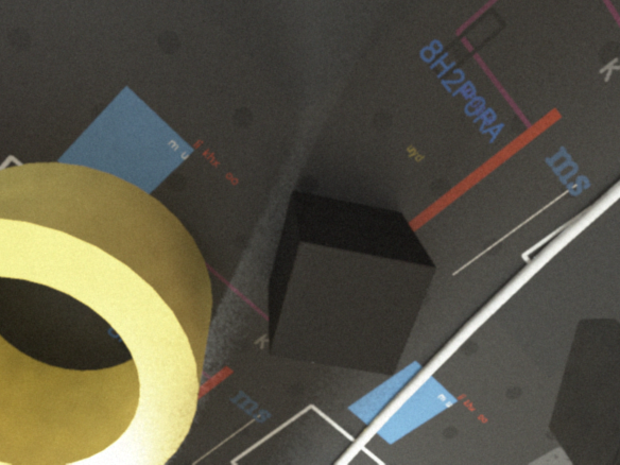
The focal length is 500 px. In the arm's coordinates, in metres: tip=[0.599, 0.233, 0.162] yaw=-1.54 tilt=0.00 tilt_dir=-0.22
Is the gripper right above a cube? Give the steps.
Cube: pixel (345, 285)
Going straight down, the gripper lands at: (265, 190)
Gap right in the picture ≈ 0.024 m
Gap up in the picture ≈ -0.015 m
Picture right, in the arm's axes = (cos(yaw), sin(yaw)) = (cos(-1.54), sin(-1.54)) = (0.031, -1.000)
Picture up, in the arm's axes = (-sin(yaw), cos(yaw)) = (1.000, 0.031)
Move = gap right × picture right + gap up × picture up = 0.024 × (0.031, -1.000) + (-0.015) × (1.000, 0.031) = (-0.014, -0.024) m
New position = tip + move = (0.599, 0.233) + (-0.014, -0.024) = (0.585, 0.209) m
Distance to move = √((-0.014)² + (-0.024)²) = 0.028 m
Lined up (within 0.02 m)? 0.028 ≥ 0.02, so no
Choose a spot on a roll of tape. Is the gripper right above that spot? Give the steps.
Roll of tape: pixel (73, 254)
Going straight down, the gripper lands at: (265, 190)
Gap right in the picture ≈ -0.054 m
Gap up in the picture ≈ 0.001 m
Picture right, in the arm's axes = (cos(yaw), sin(yaw)) = (cos(-1.54), sin(-1.54)) = (0.031, -1.000)
Picture up, in the arm's axes = (-sin(yaw), cos(yaw)) = (1.000, 0.031)
Move = gap right × picture right + gap up × picture up = -0.054 × (0.031, -1.000) + 0.001 × (1.000, 0.031) = (-0.001, 0.054) m
New position = tip + move = (0.599, 0.233) + (-0.001, 0.054) = (0.598, 0.287) m
Distance to move = √((-0.001)² + 0.054²) = 0.054 m
Lined up (within 0.02 m)? 0.054 ≥ 0.02, so no
